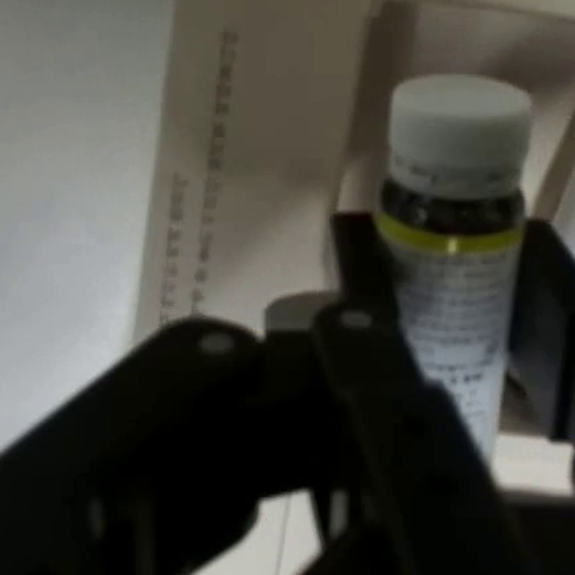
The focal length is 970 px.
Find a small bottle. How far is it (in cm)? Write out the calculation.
Pixel: (459, 307)
Endpoints: (391, 256), (517, 273)
Size in pixels = sqrt((517 - 391)^2 + (273 - 256)^2) = 127 px
Actual size ≈ 2.0 cm
Distance from the camera = focal length * actual size / size in pixels = 970 * 2.0 / 127 = 15.3 cm
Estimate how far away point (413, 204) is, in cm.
15.2
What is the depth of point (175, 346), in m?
0.12
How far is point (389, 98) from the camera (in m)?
0.20
